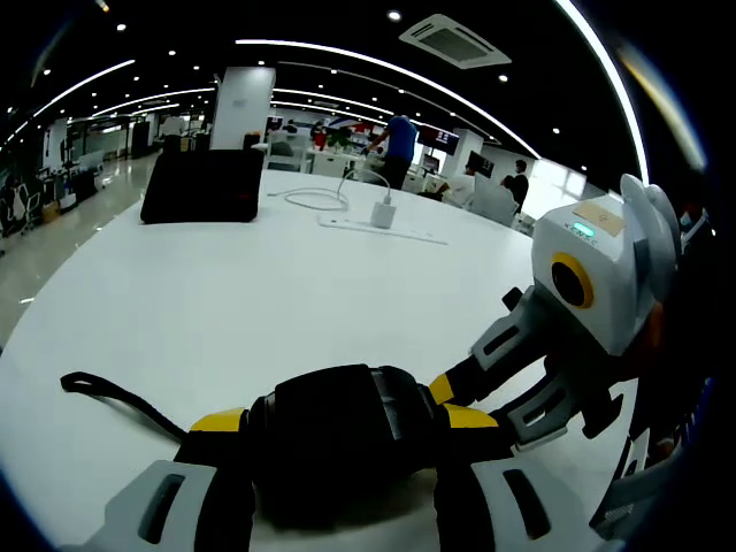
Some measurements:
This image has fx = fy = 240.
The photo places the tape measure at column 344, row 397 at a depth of 7.9 centimeters.
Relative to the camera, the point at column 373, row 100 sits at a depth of 474.3 centimeters.
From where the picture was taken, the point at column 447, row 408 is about 9.7 centimeters away.
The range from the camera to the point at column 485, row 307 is 33.4 centimeters.
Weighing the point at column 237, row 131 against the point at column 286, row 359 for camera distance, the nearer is the point at column 286, row 359.
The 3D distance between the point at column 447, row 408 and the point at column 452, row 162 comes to 642.1 centimeters.
